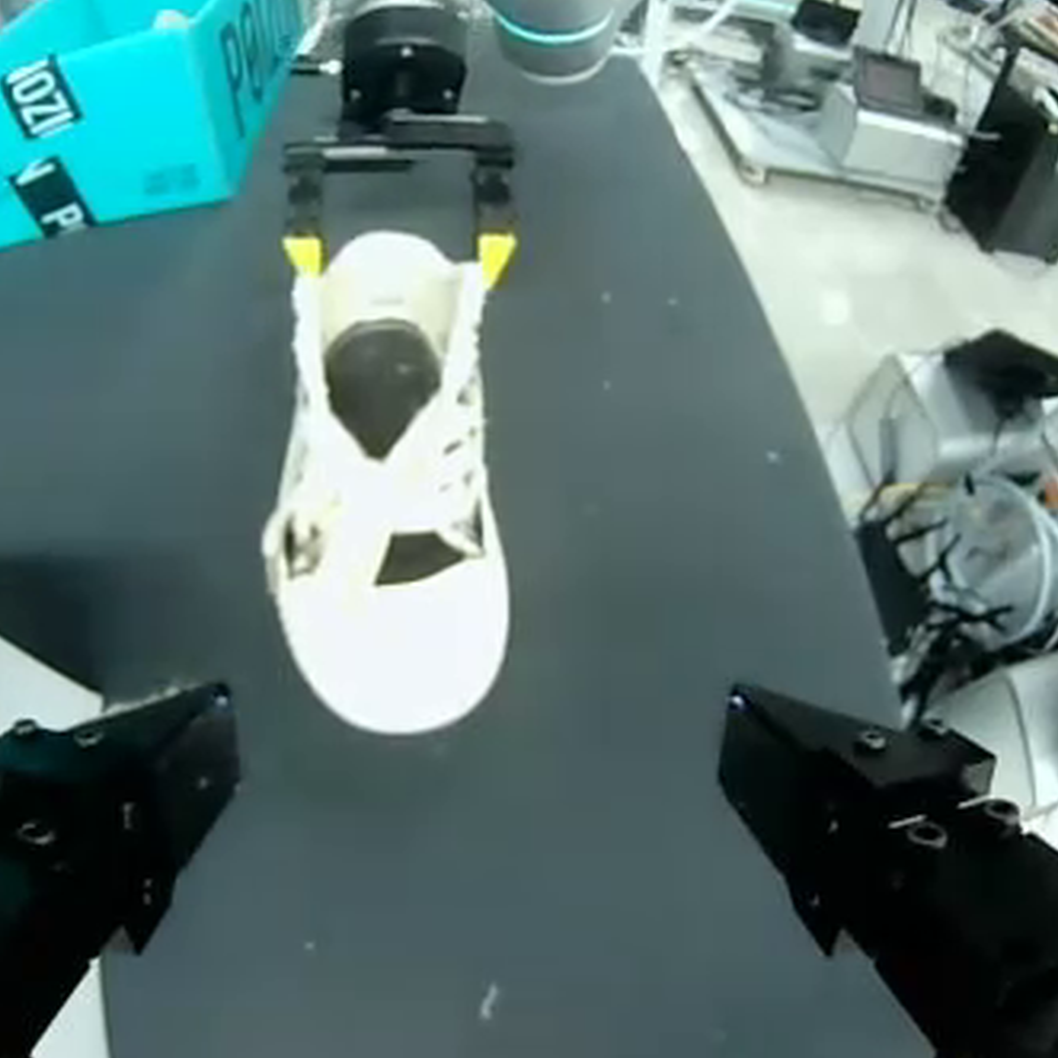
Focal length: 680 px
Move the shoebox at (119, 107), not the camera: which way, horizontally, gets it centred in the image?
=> right
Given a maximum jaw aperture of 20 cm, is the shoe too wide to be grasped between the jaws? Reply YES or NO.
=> NO
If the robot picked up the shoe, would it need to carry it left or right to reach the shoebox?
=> left
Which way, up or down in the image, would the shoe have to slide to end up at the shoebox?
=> up
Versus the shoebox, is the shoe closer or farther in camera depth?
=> closer
